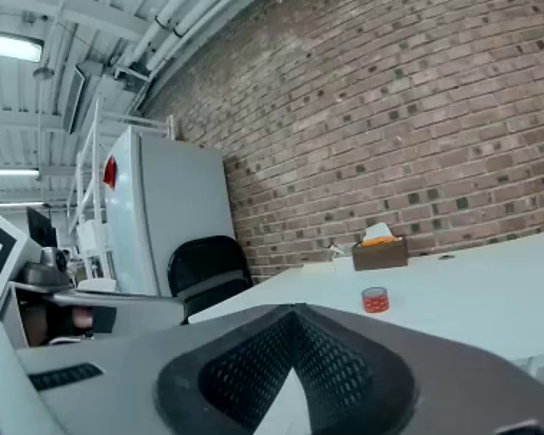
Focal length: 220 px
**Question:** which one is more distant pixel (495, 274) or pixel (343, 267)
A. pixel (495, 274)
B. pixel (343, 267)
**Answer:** B

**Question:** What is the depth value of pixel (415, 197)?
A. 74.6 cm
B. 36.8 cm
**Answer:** A

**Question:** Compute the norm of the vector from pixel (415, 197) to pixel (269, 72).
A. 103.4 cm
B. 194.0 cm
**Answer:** A

